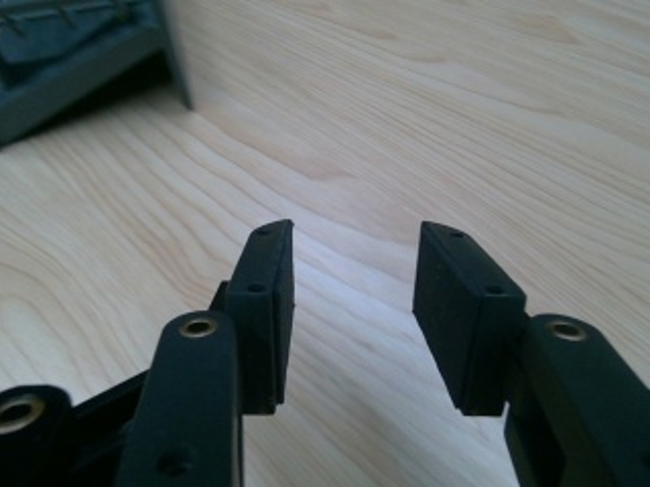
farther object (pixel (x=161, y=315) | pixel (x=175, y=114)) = pixel (x=175, y=114)
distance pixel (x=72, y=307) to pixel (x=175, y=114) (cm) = 10.4
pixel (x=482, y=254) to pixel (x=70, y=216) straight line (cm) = 16.3
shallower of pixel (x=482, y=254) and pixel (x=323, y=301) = pixel (x=482, y=254)
